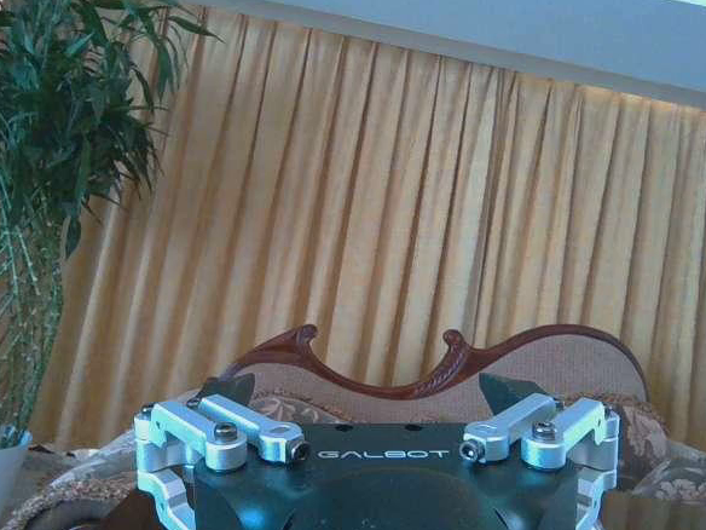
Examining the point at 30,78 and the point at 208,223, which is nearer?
the point at 30,78

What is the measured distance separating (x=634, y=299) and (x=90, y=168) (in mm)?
2566

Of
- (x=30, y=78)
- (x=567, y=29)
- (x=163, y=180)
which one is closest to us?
(x=30, y=78)

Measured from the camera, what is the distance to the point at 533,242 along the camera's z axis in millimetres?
2489

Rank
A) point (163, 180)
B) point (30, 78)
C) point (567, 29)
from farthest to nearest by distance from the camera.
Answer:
point (163, 180)
point (567, 29)
point (30, 78)

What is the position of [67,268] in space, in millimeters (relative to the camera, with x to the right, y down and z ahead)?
(-1359, 14, 2218)

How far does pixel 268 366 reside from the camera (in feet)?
5.72

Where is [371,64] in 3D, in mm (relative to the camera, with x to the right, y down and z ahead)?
(95, -1029, 2458)

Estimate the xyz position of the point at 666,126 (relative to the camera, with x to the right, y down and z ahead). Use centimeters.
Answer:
(168.7, -74.5, 258.4)

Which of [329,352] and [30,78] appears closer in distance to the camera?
[30,78]

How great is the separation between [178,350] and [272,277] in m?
0.58

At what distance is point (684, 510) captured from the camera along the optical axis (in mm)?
611

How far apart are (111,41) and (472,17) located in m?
1.45

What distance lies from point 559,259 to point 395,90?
1209 millimetres

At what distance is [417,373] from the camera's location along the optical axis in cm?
230.8

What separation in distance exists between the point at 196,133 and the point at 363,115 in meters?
0.84

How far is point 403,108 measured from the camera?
2.45 meters

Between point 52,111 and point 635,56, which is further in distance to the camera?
point 635,56

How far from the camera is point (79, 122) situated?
1.60 meters

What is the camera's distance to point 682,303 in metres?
2.48

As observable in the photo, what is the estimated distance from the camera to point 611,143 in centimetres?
255.5

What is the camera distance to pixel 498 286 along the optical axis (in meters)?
2.43

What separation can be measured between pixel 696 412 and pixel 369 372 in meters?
1.73
